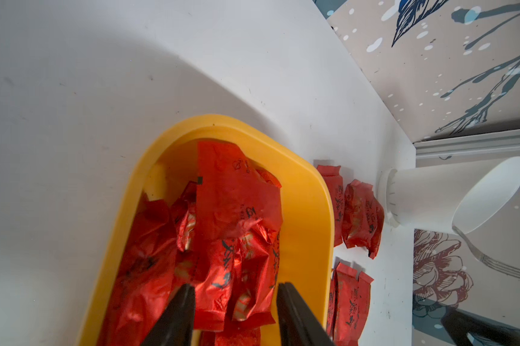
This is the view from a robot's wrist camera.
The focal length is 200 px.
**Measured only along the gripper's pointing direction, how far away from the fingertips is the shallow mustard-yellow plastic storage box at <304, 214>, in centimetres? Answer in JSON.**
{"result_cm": 8.8}

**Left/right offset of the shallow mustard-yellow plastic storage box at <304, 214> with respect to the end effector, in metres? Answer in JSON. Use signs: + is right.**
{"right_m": 0.060}

